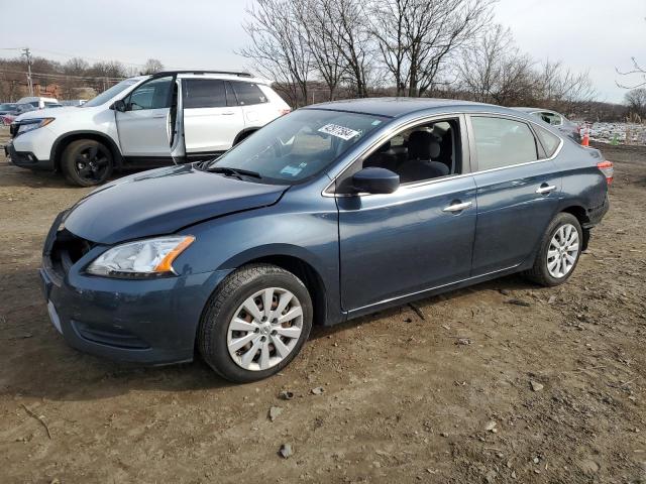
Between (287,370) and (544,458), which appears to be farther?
(287,370)

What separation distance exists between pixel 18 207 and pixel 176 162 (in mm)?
2450

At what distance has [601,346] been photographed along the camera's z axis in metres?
3.48

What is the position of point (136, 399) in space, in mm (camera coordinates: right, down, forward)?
(-1022, 867, 2756)

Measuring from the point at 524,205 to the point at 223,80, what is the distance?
6.52m

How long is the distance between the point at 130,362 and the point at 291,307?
36.4 inches

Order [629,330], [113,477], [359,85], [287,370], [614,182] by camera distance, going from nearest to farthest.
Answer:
[113,477] < [287,370] < [629,330] < [614,182] < [359,85]

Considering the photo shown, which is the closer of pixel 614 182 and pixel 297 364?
pixel 297 364

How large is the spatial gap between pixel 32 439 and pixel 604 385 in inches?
123

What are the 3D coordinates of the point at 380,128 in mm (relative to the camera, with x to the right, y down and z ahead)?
(378, -754, 3334)

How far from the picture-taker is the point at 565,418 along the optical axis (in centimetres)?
267

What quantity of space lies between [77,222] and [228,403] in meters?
1.44

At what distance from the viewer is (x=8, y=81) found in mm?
68250

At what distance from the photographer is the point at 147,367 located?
2.98 m

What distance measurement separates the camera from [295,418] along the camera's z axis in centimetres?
263

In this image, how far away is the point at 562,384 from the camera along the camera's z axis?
3.00m

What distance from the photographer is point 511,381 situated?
3.01 meters

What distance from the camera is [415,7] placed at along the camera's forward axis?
61.0 ft

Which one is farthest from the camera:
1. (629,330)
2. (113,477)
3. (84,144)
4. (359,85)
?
(359,85)

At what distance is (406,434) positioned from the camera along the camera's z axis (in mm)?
2529

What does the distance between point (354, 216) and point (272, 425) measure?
1296 mm

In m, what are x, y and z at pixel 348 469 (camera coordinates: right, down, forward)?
(0.12, 1.03, 2.28)

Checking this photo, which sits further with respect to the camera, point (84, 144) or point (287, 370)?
point (84, 144)
